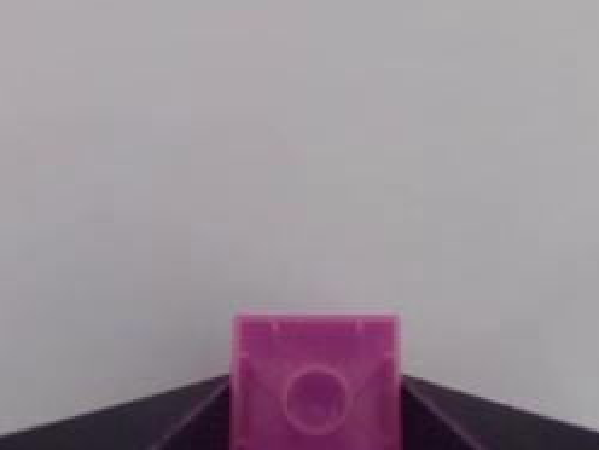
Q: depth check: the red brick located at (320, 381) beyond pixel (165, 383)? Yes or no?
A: No.
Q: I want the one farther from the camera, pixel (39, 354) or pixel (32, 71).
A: Pixel (32, 71) is further.
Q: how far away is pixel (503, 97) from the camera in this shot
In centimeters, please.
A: It's about 15.8 cm away.
